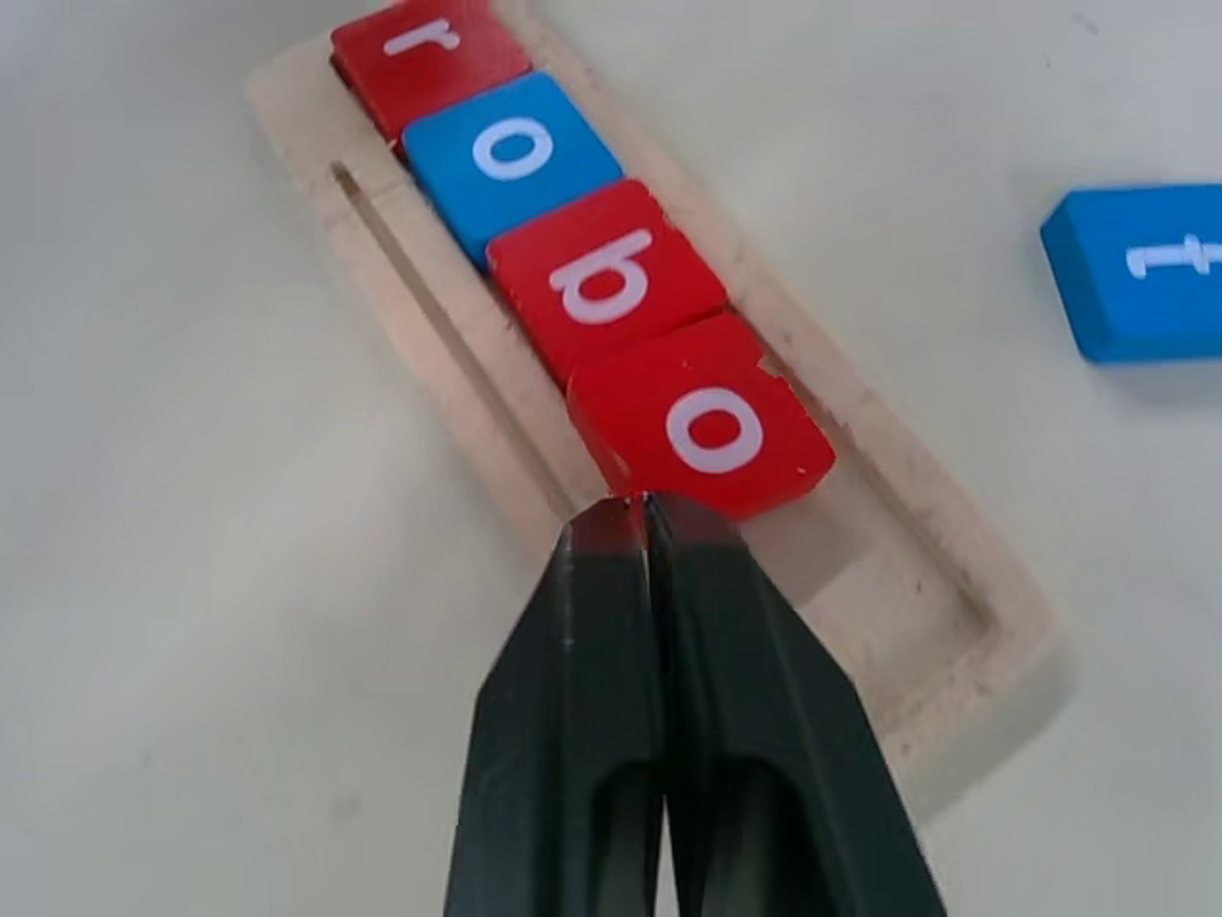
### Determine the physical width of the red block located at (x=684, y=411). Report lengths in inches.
1.2 inches

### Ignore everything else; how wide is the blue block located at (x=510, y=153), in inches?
1.3 inches

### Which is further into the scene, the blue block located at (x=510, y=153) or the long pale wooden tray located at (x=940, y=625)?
The blue block

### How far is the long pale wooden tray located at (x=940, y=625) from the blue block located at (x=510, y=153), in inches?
4.3 inches

